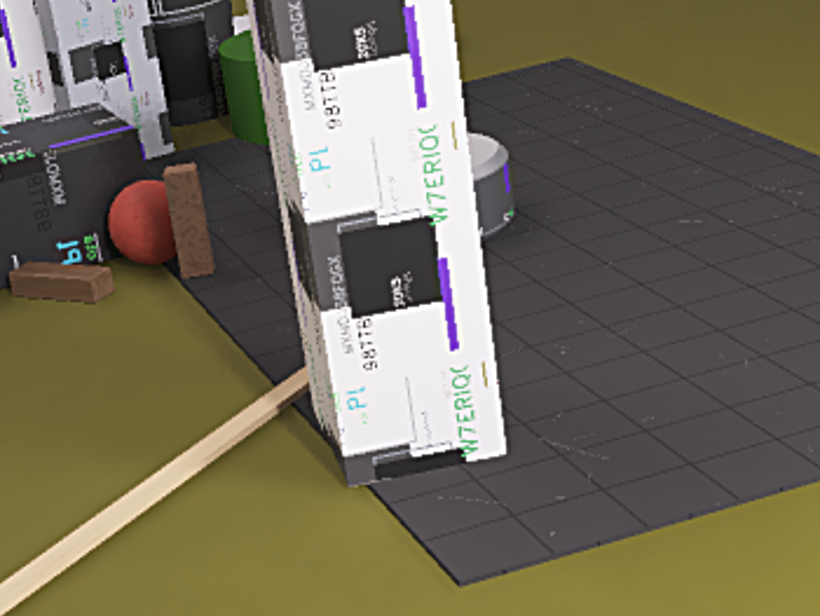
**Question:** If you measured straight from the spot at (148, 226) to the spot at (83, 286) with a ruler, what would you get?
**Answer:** 0.04 m

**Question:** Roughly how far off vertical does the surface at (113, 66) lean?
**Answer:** 0 deg

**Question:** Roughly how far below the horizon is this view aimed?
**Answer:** 21 deg

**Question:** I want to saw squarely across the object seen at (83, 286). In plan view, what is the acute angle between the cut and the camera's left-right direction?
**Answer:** 58 deg

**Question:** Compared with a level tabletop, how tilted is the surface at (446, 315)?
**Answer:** 90 deg

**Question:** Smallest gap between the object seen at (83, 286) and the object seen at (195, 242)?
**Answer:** 0.03 m

